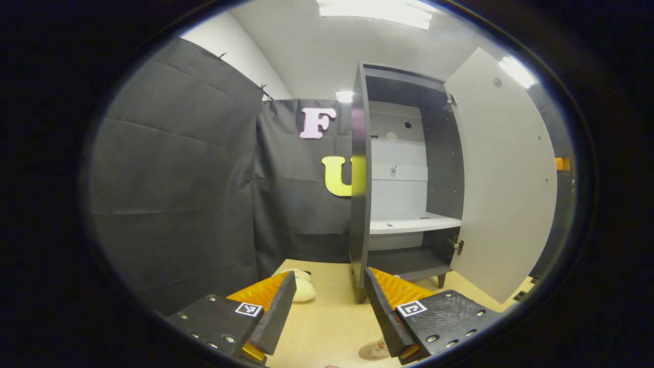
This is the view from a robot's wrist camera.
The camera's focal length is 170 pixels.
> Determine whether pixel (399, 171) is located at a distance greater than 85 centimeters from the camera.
No
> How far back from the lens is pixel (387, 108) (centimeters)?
Around 39.3 centimeters
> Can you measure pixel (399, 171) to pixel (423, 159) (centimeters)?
Around 8.6 centimeters
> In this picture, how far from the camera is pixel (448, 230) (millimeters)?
Around 272 millimeters
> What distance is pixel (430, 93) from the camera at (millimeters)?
Around 270 millimeters
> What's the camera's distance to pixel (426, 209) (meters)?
Around 0.384 meters
